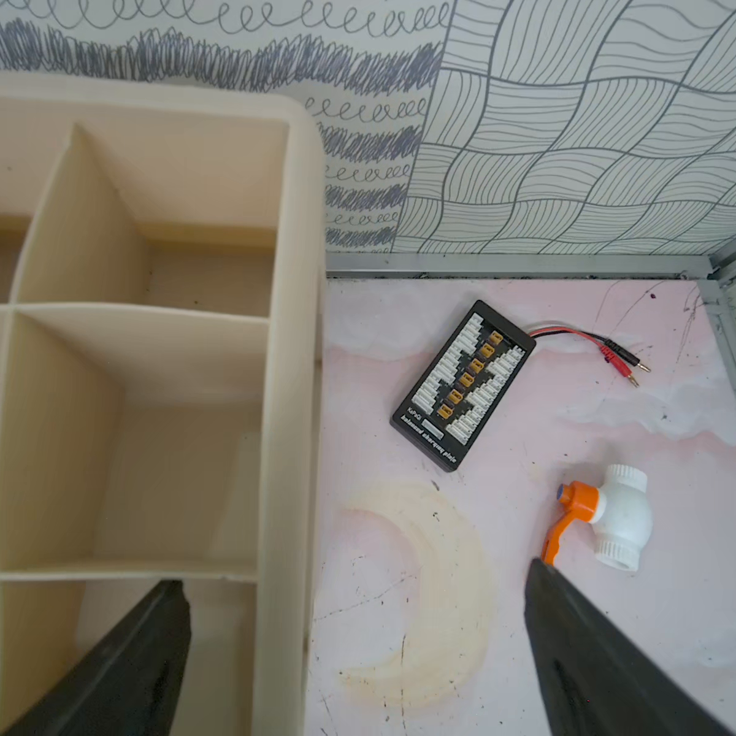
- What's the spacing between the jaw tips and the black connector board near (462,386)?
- Approx. 29.3 centimeters
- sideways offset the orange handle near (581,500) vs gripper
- Right 18.3 centimeters
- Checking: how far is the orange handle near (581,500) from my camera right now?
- Approx. 33.7 centimeters
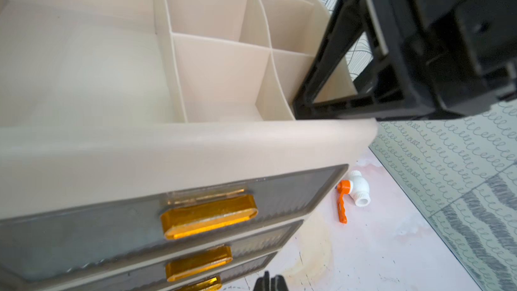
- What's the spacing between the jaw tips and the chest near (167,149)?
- Approx. 7.1 centimeters
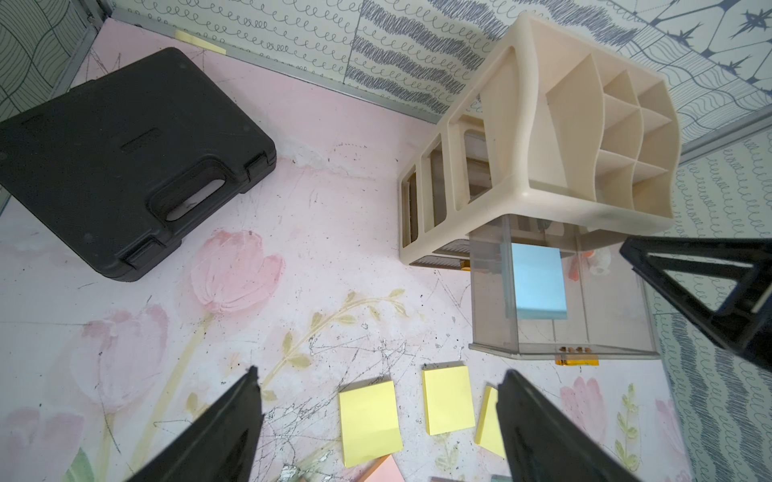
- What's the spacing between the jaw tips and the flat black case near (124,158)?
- Approx. 37.2 centimeters
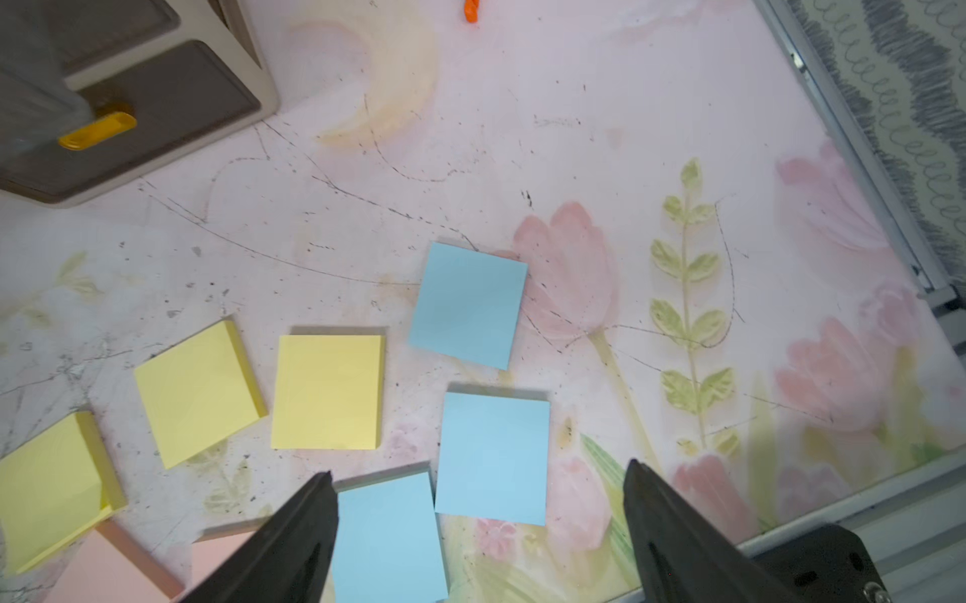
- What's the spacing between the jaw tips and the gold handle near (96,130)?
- Approx. 33.2 centimeters
